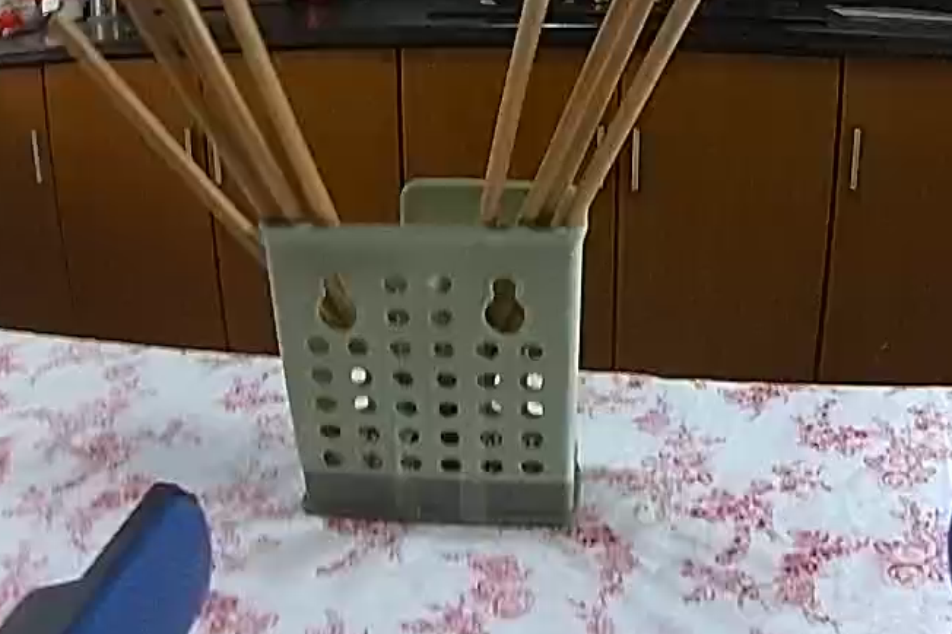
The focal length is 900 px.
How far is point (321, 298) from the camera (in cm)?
36.1
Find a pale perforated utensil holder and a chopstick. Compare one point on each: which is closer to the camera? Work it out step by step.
Pale perforated utensil holder: at (435, 409), depth ≈ 37.6 cm
Chopstick: at (678, 13), depth ≈ 29.2 cm
Compare the depths: 29.2 < 37.6
Closer: chopstick
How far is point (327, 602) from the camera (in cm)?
33.3
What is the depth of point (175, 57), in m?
0.307
